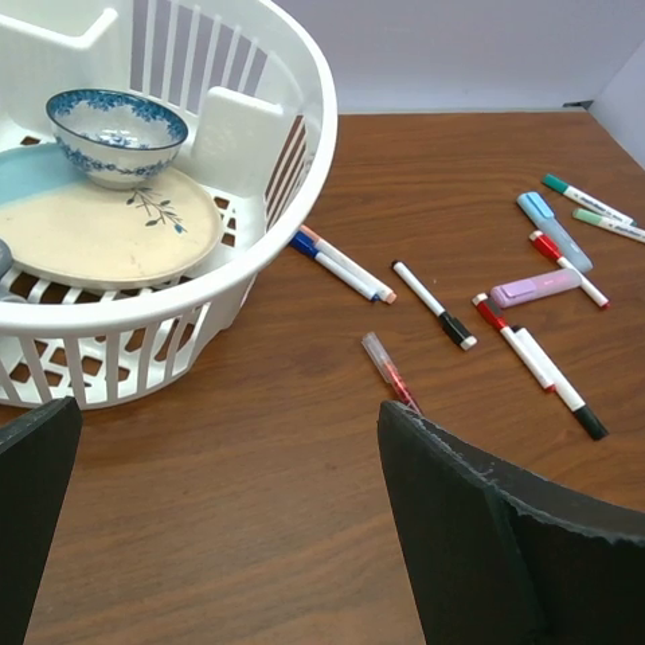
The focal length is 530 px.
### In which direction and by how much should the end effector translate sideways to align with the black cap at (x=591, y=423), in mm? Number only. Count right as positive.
307

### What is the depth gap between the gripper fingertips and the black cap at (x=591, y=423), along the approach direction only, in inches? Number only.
6.3

